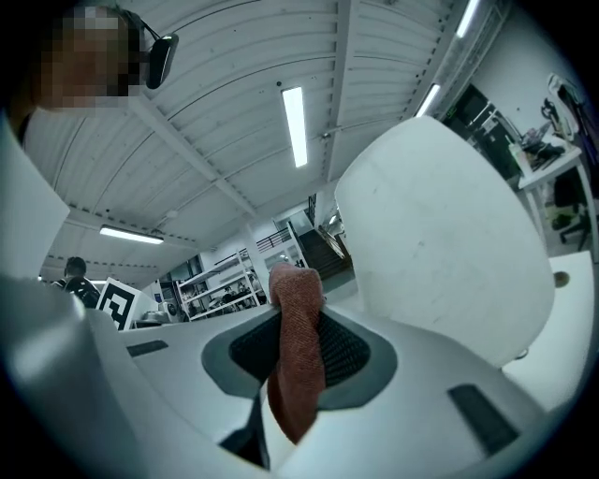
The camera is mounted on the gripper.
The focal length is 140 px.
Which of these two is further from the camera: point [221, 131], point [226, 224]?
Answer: Of the two, point [221, 131] and point [226, 224], the farther is point [226, 224].
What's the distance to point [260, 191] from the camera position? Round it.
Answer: Point [260, 191] appears at a camera distance of 3.0 m.
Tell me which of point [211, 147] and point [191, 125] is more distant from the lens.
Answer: Of point [211, 147] and point [191, 125], the camera is farther from point [211, 147].
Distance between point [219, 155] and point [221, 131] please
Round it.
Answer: Measured in 3D, the distance from point [219, 155] to point [221, 131] is 0.4 m.
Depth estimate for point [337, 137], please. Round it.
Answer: Point [337, 137] is at a depth of 2.1 m.
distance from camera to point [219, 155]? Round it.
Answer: The estimated depth of point [219, 155] from the camera is 1.7 m.
